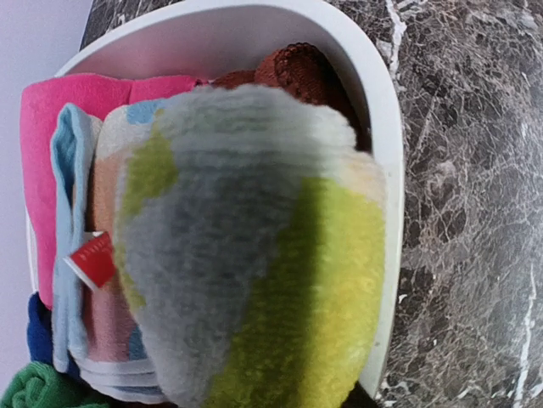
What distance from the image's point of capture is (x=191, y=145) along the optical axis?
0.195 feet

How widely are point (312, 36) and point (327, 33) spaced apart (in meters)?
0.012

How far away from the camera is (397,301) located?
144 mm

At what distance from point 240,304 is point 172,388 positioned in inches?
1.29

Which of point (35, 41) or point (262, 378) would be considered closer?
point (262, 378)

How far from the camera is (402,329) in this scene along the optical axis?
5.63 inches

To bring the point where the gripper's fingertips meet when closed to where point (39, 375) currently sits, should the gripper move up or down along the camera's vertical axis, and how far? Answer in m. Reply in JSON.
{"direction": "down", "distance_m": 0.054}

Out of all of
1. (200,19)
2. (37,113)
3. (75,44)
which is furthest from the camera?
(75,44)

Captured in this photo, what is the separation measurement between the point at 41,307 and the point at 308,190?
0.191 meters

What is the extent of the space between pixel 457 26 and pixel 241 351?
0.604ft

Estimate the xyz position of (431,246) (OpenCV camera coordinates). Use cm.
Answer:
(8.8, 2.2, 13.5)

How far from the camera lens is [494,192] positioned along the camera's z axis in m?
0.118

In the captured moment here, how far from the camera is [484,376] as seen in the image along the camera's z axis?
0.385 feet

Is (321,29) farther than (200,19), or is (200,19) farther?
(200,19)

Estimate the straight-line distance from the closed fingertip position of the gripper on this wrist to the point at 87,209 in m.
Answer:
0.098

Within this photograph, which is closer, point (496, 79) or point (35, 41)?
point (496, 79)

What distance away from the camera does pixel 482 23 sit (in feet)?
0.360

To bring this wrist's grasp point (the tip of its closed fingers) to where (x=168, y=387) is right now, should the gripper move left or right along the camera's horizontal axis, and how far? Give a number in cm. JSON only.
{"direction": "left", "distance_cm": 2.6}

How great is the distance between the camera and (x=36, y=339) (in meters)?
0.135

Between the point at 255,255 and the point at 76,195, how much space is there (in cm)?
9.7

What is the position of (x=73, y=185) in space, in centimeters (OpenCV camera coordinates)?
(-8.6, -0.9, 11.2)

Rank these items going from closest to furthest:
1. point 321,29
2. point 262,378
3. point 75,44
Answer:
point 262,378 < point 321,29 < point 75,44

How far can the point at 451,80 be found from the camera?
0.124 meters

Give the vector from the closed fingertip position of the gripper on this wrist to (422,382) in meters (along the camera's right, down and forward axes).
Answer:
(0.094, 0.053, 0.044)

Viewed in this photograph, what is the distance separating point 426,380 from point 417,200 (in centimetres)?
11.0

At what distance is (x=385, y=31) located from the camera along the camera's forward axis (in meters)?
0.138

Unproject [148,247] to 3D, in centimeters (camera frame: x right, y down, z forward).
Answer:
(-2.6, 0.9, 6.0)
